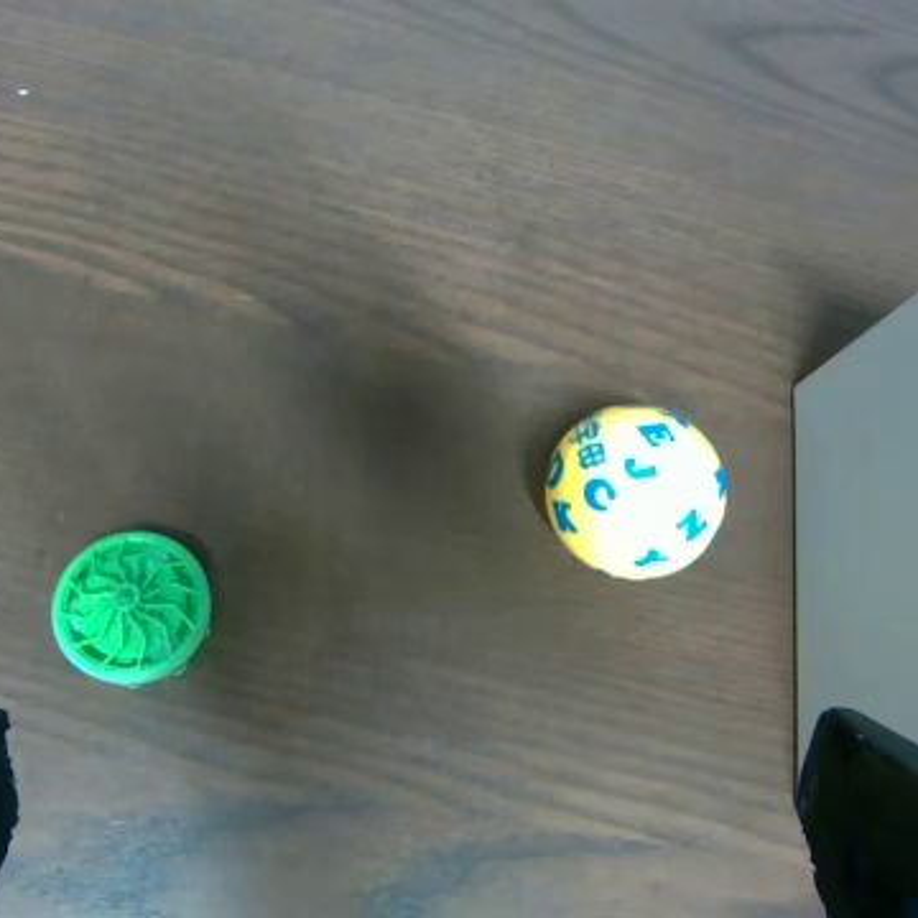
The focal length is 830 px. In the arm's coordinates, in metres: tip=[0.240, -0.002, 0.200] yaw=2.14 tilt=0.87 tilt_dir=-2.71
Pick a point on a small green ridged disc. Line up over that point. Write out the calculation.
Small green ridged disc: pixel (131, 590)
Going straight down, the gripper lands at: (291, 793)
Gap right in the picture: about -0.059 m
Gap up in the picture: about 0.064 m
Picture right, in the arm's axes = (cos(yaw), sin(yaw)) = (cos(2.14), sin(2.14)) = (-0.539, 0.842)
Picture up, in the arm's axes = (-sin(yaw), cos(yaw)) = (-0.842, -0.539)
Move = gap right * picture right + gap up * picture up = -0.059 * (-0.539, 0.842) + 0.064 * (-0.842, -0.539) = (-0.022, -0.084) m
Goal = tip + move = (0.240, -0.002) + (-0.022, -0.084) = (0.218, -0.086) m
Distance to move = sqrt((-0.022)^2 + (-0.084)^2) = 0.087 m
Already lined up (within 0.02 m)? 0.087 >= 0.02, so no
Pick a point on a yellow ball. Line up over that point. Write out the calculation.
Yellow ball: pixel (636, 493)
Going straight down, the gripper lands at: (291, 793)
Gap right in the picture: about 0.109 m
Gap up in the picture: about 0.096 m
Picture right, in the arm's axes = (cos(yaw), sin(yaw)) = (cos(2.14), sin(2.14)) = (-0.539, 0.842)
Picture up, in the arm's axes = (-sin(yaw), cos(yaw)) = (-0.842, -0.539)
Move = gap right * picture right + gap up * picture up = 0.109 * (-0.539, 0.842) + 0.096 * (-0.842, -0.539) = (-0.140, 0.040) m
Goal = tip + move = (0.240, -0.002) + (-0.140, 0.040) = (0.100, 0.038) m
Distance to move = sqrt((-0.140)^2 + 0.040^2) = 0.146 m
Already lined up (within 0.02 m)? 0.146 >= 0.02, so no
